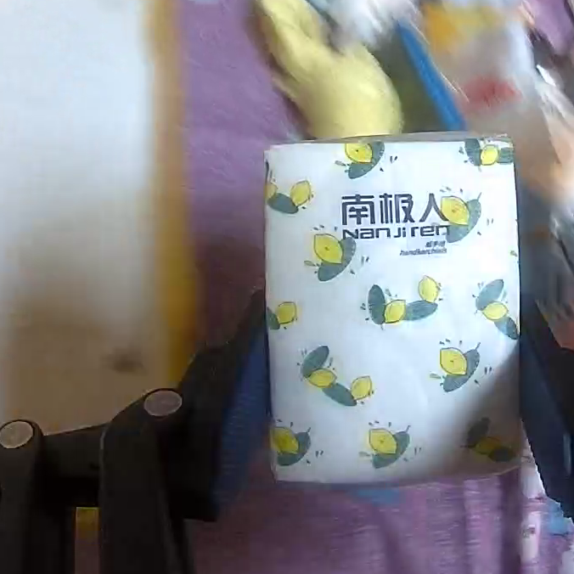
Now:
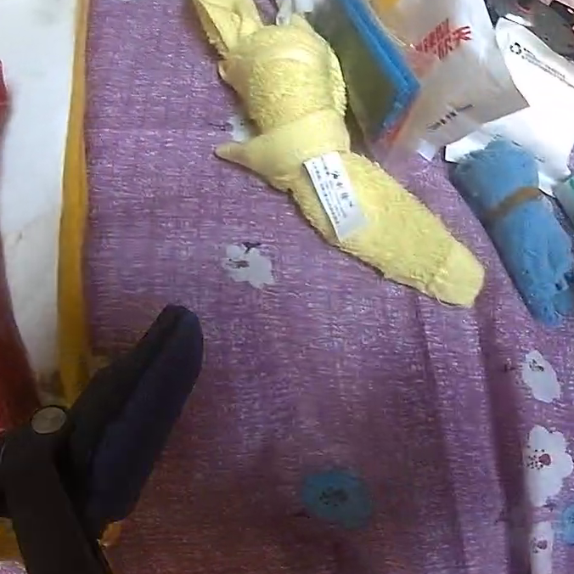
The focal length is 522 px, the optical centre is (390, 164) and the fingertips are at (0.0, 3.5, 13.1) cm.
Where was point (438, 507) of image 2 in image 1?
[451, 492]
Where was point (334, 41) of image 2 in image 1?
[392, 76]
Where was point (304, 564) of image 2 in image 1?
[341, 533]
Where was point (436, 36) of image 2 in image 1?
[485, 87]
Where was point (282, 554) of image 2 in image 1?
[324, 524]
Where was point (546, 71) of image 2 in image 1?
[569, 129]
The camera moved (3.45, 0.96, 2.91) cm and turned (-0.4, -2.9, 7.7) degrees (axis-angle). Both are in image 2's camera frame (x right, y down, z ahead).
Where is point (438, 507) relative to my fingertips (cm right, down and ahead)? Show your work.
Match in image 1: (451, 492)
Lens distortion: too large to triangulate
Depth: about 15.1 cm
Right of the camera: about 1.7 cm
Down from the camera: about 11.8 cm
Offset = (right, down, depth) - fingertips = (1.7, 11.8, 15.1) - (0.0, 3.5, 13.1) = (1.7, 8.3, 2.0) cm
Would closing now pinch that exact spot? no
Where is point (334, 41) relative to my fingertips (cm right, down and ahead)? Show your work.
Match in image 1: (392, 76)
Lens distortion: small
Without the rotation = (392, 76) rotated by (0.4, 2.9, -7.7) degrees = (406, 71)
Shift in x = 406 - 334 = 72 px
Pixels from centre = 406 - 390 = 16 px
Depth = (focal length * move right - pixels from centre * move ahead) / shift = (522 * 3.45 - 16 * 2.91) / 72 = (1800.9 - 46.56) / 72 = 1754.34 / 72 = 24.4 cm
Right of the camera: about -2.7 cm
Down from the camera: about -5.9 cm
Offset = (right, down, depth) - fingertips = (-2.7, -5.9, 24.4) - (0.0, 3.5, 13.1) = (-2.7, -9.4, 11.3) cm
Would closing now pinch that exact spot? no
